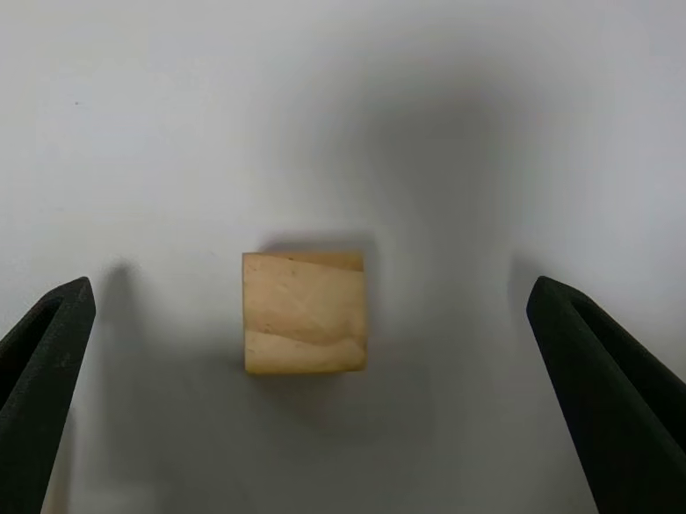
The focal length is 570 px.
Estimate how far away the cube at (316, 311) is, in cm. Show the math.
Real size ≈ 2.8 cm
Edge pixels: (243, 314), (368, 310)
Apparent size = √((368 − 243)² + (314 − 310)²) = 125 px
Depth = focal length × real size / apparent size = 570 × 2.8 / 125 = 12.8 cm
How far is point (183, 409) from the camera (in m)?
0.15
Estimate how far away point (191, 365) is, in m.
0.15
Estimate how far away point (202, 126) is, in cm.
15.6
